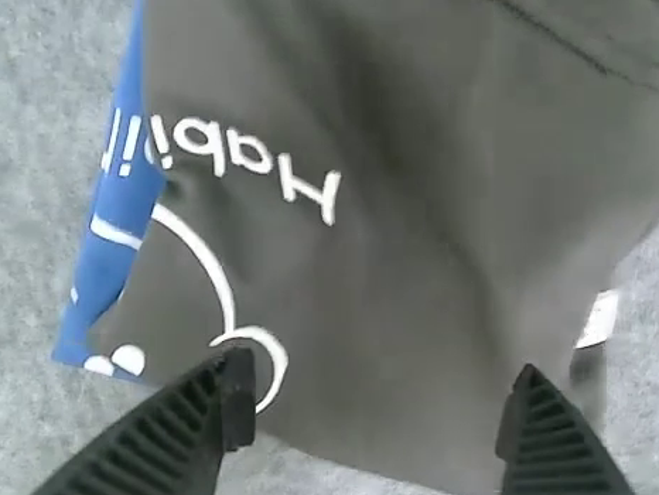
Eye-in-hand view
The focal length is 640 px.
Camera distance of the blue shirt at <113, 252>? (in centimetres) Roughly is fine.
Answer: I'd estimate 20 centimetres.
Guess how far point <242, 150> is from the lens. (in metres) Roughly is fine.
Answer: About 0.18 metres.
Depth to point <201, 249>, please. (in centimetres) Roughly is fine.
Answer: Somewhere near 18 centimetres.
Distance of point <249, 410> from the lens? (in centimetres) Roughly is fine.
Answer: Maybe 12 centimetres.
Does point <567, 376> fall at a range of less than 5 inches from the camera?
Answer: Nope.
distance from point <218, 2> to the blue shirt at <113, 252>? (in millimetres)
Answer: Just about 81 millimetres.
